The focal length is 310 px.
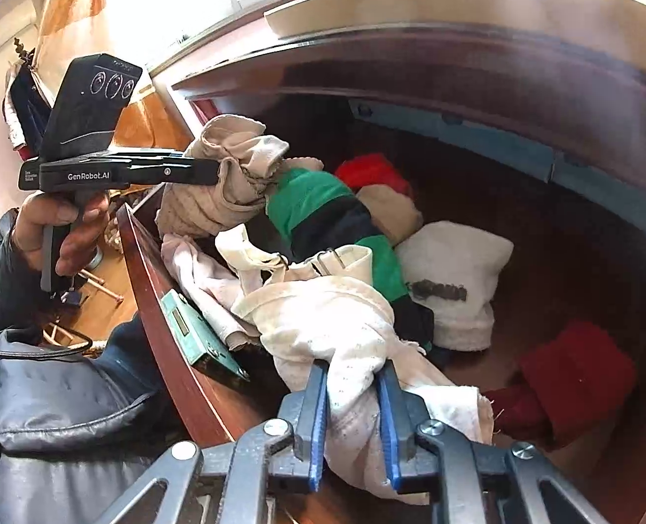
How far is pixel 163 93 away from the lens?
1.76m

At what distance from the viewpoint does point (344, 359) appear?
0.364 ft

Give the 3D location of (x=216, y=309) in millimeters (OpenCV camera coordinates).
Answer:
(-70, 30, 190)

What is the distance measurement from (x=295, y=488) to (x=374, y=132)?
366 millimetres

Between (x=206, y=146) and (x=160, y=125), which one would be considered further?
(x=160, y=125)

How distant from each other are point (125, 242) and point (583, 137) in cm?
32.0

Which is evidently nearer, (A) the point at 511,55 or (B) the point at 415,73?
(A) the point at 511,55

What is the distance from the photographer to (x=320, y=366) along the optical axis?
0.12 metres

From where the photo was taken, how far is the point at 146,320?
0.16m

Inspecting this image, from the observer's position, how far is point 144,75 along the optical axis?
4.988 feet

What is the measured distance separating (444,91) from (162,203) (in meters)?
0.24

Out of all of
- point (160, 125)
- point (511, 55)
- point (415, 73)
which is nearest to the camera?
point (511, 55)

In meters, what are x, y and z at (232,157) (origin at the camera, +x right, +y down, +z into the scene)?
(-0.069, -0.080, 0.215)

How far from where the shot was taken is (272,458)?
73mm

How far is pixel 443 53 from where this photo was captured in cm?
11.4

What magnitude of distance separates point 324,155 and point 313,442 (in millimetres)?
321

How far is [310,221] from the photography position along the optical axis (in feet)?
0.60
